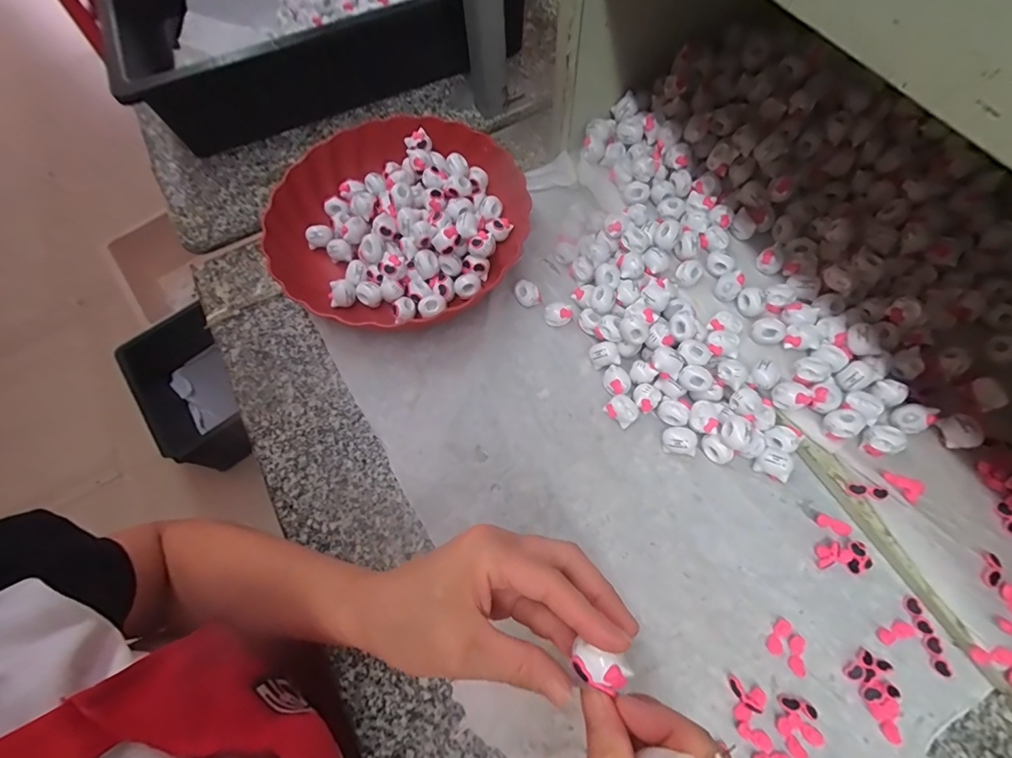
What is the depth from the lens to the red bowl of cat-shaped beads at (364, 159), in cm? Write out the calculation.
Opposite edges: (263, 221), (530, 221)
Real span across the line of sight ≈ 26.7 cm
Span in the image = 530 - 263 = 267 px
Focal length ≈ 430 px
Depth = focal length · real span / span in the image = 430 · 26.7 / 267 = 43.0 cm
